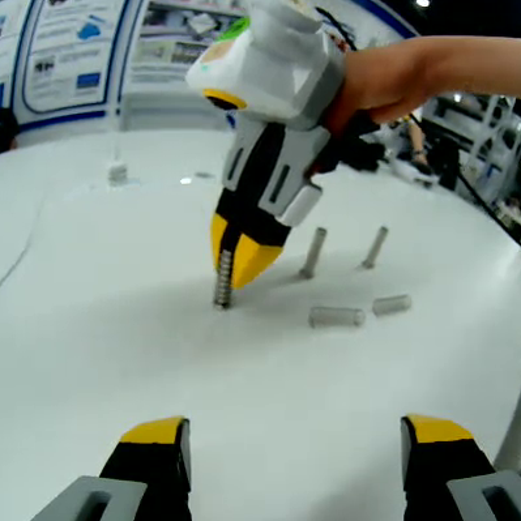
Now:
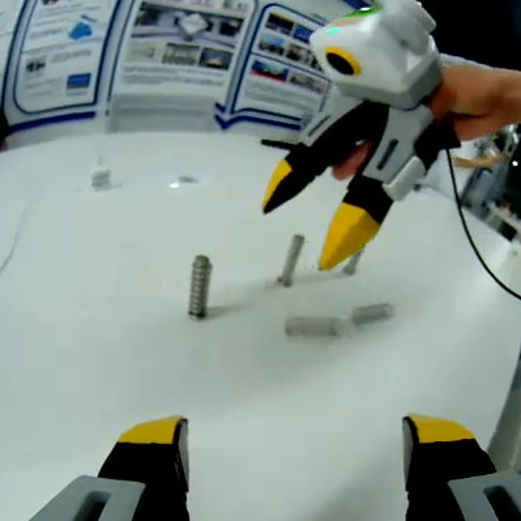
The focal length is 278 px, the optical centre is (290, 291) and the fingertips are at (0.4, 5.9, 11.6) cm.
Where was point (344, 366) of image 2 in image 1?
[361, 358]
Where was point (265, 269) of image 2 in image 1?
[287, 262]
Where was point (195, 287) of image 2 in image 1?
[222, 279]
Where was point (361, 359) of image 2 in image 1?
[381, 350]
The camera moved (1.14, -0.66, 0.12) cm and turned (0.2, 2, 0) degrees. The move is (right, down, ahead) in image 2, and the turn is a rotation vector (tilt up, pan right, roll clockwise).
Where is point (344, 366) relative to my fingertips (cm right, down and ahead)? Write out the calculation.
Same point in image 1: (361, 358)
Lens distortion: too large to triangulate
Depth ~ 23.0 cm
Right of the camera ~ 4.6 cm
Down from the camera ~ 6.5 cm
From the fingertips = (right, down, depth) - fingertips = (4.6, 6.5, 23.0) - (0.4, 5.9, 11.6) = (4.2, 0.6, 11.4) cm
Between the fingers? no
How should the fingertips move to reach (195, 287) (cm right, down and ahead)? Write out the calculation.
Same point in image 1: (222, 279)
Lens distortion: too large to triangulate
Depth ~ 20.8 cm
Right of the camera ~ -7.5 cm
Down from the camera ~ -0.3 cm
From the fingertips = (right, down, depth) - fingertips = (-7.5, -0.3, 20.8) - (0.4, 5.9, 11.6) = (-7.9, -6.2, 9.2) cm
Between the fingers? no
